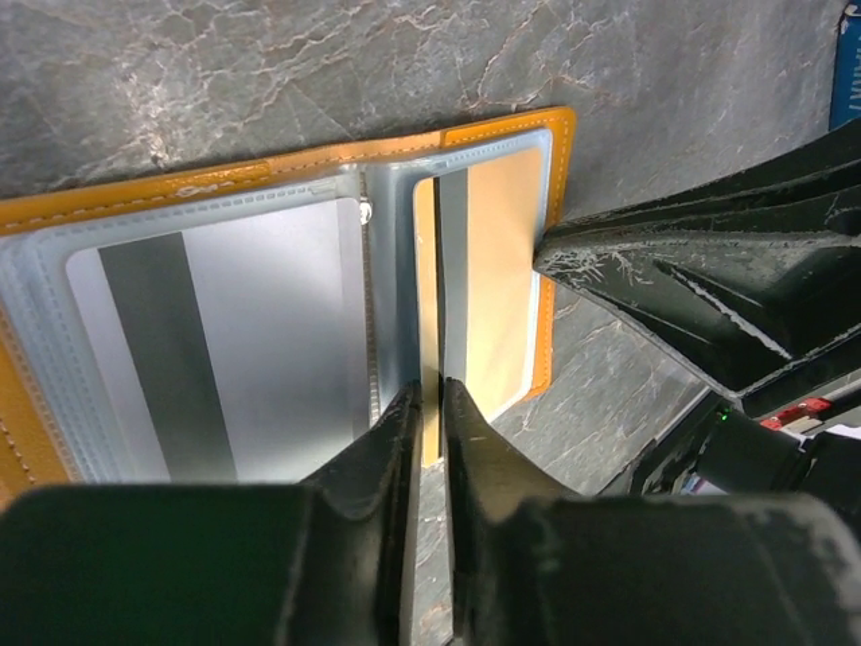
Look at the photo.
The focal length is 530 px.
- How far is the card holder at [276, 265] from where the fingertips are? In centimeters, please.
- about 6.1 centimetres
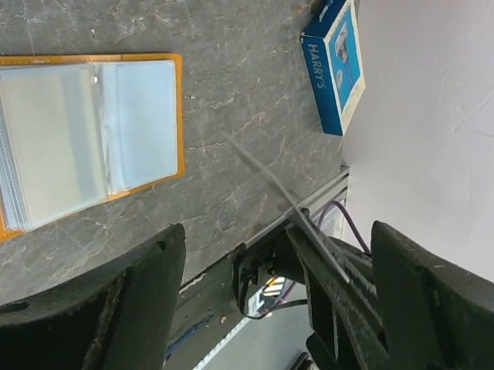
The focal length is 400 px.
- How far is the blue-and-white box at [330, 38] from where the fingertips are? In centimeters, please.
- about 42.0 centimetres
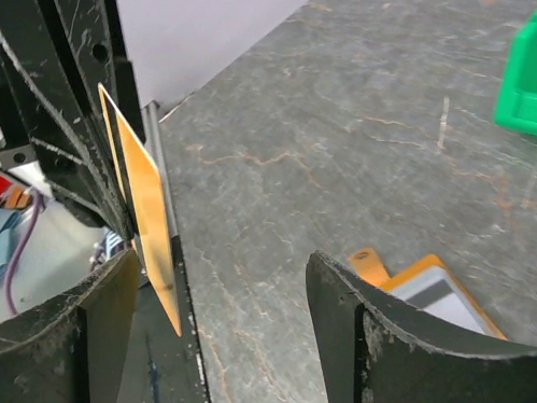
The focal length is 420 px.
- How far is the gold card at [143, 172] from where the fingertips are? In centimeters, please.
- about 4.0 centimetres
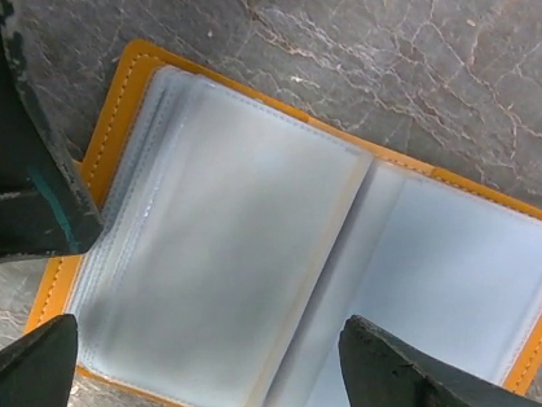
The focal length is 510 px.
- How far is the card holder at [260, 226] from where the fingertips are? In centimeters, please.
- about 3.5 centimetres
